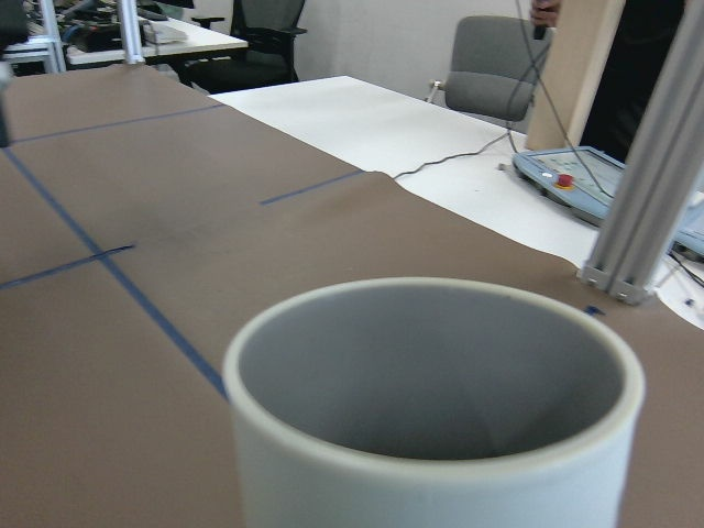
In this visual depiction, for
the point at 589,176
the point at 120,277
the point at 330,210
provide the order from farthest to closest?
the point at 589,176
the point at 330,210
the point at 120,277

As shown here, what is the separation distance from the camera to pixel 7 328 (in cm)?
45.1

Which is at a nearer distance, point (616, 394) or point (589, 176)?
point (616, 394)

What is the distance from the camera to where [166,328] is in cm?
46.4

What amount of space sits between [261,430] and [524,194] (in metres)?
0.991

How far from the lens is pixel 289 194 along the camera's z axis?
71.1 centimetres

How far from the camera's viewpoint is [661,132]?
1.480 feet

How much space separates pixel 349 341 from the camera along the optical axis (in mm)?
132

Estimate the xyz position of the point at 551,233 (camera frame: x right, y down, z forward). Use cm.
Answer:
(34.1, -4.9, 87.6)

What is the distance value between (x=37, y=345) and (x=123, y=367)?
83mm

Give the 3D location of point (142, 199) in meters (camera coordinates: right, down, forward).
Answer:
(-0.278, -0.083, 0.671)

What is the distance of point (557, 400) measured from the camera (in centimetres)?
12.2

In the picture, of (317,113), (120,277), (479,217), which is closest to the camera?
(120,277)

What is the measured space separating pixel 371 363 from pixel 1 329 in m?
0.447

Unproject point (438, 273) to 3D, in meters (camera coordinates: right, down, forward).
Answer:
(0.095, 0.012, 0.569)

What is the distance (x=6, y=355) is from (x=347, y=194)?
446 millimetres

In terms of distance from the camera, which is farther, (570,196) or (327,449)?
(570,196)

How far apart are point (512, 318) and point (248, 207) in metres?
0.582

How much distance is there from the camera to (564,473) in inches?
3.28

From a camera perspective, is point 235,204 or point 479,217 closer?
point 235,204

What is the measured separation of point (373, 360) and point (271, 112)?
1281mm

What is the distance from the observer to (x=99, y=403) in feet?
1.275

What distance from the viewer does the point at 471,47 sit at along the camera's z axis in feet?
7.646
